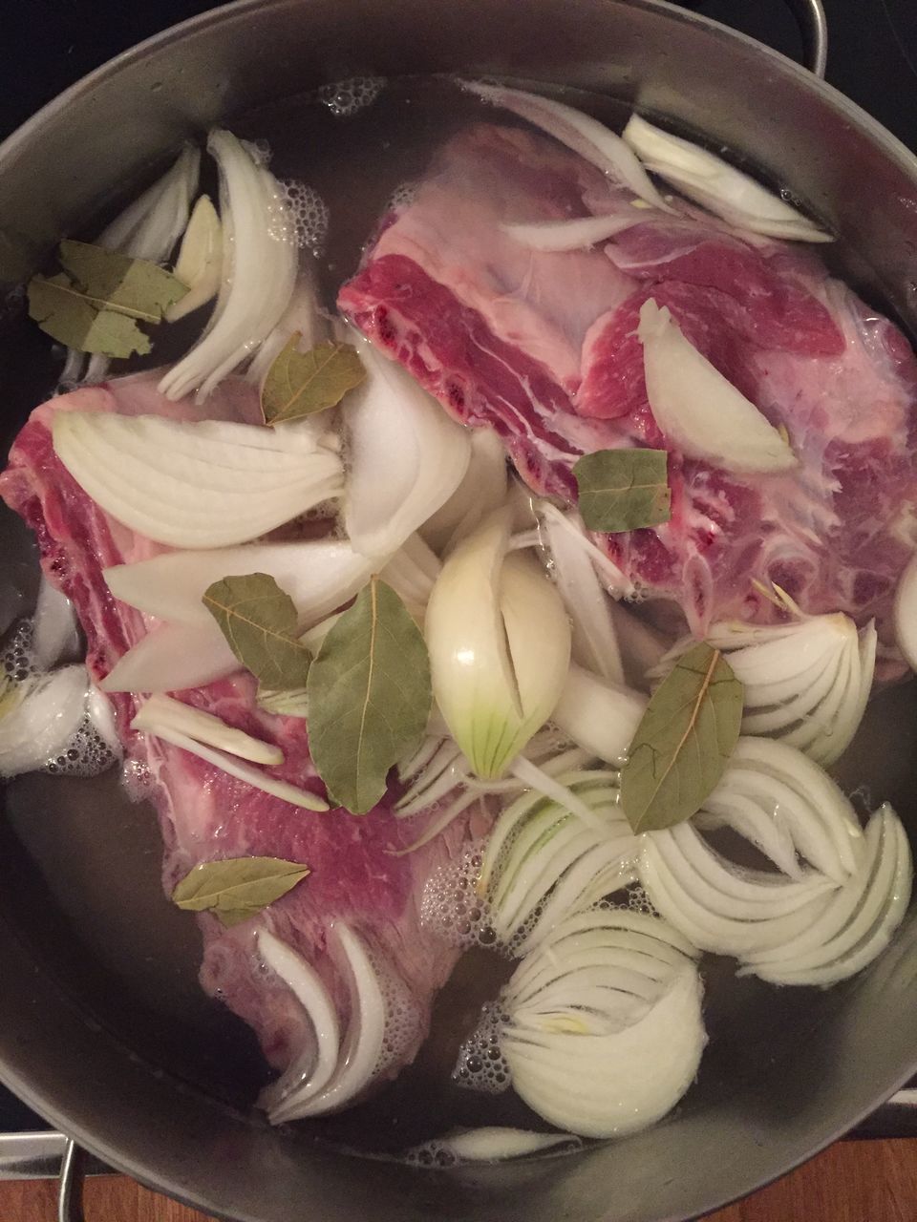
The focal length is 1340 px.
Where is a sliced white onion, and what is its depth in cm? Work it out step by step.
Location: (192, 475)
Endpoints: (57, 456), (336, 493)
Span in pixels = sqrt((336 - 57)^2 + (493 - 456)^2) = 281 px
Real span ≈ 7.7 cm
Depth = focal length * real span / span in pixels = 1340 * 7.7 / 281 = 36.7 cm
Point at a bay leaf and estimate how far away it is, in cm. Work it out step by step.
Location: (368, 697)
Endpoints: (349, 810), (385, 584)
Span in pixels = sqrt((385 - 349)^2 + (810 - 584)^2) = 229 px
Real span ≈ 6.0 cm
Depth = focal length * real span / span in pixels = 1340 * 6.0 / 229 = 35.1 cm
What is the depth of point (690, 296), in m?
0.371
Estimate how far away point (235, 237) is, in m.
0.393
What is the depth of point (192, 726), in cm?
36.8
